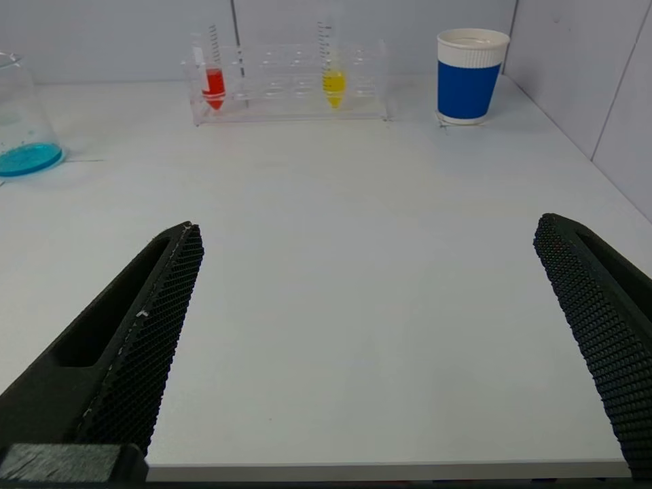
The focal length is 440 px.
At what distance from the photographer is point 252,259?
333mm

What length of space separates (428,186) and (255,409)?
10.20 inches

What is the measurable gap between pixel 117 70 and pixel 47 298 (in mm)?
497

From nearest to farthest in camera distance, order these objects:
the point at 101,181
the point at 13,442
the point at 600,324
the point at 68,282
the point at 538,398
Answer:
the point at 13,442 < the point at 600,324 < the point at 538,398 < the point at 68,282 < the point at 101,181

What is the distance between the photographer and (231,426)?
0.226 meters

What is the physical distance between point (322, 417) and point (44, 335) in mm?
186

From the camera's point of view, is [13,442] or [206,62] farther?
[206,62]

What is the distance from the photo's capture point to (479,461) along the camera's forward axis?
206 millimetres

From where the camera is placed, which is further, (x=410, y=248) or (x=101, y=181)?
(x=101, y=181)

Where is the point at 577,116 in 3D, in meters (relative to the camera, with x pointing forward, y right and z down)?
(0.459, 0.265, -0.135)

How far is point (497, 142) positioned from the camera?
1.556 feet

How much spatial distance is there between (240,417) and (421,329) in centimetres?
11.9

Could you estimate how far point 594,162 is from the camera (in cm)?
42.9

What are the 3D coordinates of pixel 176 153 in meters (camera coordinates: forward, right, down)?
(0.478, -0.160, -0.097)

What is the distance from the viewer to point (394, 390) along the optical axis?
239 mm

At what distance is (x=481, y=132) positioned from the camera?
1.621ft

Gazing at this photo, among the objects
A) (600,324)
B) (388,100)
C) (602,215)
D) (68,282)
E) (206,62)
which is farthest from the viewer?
(388,100)

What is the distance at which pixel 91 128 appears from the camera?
54.2 centimetres

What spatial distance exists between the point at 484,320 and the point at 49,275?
308 mm

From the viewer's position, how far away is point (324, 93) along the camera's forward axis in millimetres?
549

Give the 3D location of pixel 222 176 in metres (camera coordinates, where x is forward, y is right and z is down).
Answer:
(0.436, -0.101, -0.067)

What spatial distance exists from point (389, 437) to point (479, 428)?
0.046 m

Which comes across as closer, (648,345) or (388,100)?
(648,345)
